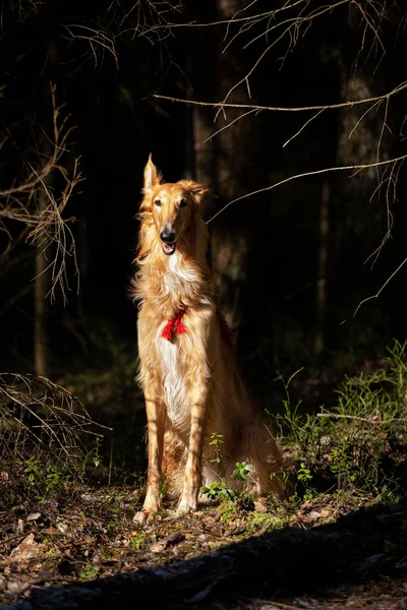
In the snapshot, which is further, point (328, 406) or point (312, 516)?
point (328, 406)

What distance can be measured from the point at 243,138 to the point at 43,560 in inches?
332

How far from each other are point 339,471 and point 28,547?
8.85 feet

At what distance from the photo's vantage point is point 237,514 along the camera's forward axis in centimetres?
1123

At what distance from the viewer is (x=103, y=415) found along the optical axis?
20.0m

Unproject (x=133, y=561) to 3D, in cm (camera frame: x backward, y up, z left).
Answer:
(-1021, -160, 43)

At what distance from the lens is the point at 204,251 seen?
12.2 meters

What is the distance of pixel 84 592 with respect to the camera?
30.1 feet

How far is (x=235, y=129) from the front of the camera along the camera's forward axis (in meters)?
17.6

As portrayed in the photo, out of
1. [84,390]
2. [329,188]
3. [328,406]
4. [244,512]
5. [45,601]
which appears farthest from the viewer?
[329,188]

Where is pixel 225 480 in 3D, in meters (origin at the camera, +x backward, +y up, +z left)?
(-11.59, -1.24, -0.15)

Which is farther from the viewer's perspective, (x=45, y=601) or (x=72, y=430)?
(x=72, y=430)

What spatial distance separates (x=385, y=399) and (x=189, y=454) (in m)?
4.53

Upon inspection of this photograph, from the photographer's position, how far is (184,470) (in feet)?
41.4

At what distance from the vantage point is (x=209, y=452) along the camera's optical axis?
41.4 feet

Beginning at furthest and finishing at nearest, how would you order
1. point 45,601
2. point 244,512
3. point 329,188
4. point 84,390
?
1. point 329,188
2. point 84,390
3. point 244,512
4. point 45,601

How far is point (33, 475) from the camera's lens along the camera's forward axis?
465 inches

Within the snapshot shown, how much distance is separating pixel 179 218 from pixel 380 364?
23.9ft

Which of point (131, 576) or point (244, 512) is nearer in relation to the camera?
point (131, 576)

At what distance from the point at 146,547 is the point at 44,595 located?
1716 mm

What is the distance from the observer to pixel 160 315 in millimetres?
12078

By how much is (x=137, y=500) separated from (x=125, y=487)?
1.09 meters

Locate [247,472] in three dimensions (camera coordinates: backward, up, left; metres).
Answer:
(-11.62, -1.19, -0.31)
